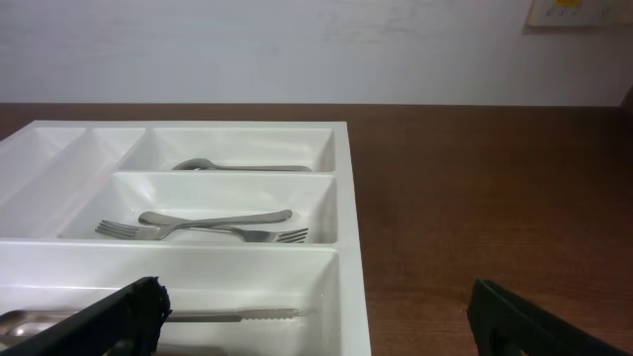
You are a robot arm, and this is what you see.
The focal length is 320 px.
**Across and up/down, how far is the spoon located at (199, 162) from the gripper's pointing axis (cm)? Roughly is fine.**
You'd move 15 centimeters left and 9 centimeters down.

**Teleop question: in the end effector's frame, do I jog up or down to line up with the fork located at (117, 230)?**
Move down.

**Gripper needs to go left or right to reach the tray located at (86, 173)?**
Left, I think.

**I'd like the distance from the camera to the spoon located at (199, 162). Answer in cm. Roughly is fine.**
Its depth is about 42 centimeters.

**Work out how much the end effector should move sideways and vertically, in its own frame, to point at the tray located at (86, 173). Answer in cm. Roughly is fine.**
Shift 29 centimeters left and 9 centimeters down.

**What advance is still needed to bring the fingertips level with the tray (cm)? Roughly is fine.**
29 centimeters or so.

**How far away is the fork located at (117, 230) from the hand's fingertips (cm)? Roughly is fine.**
31 centimeters in a straight line.

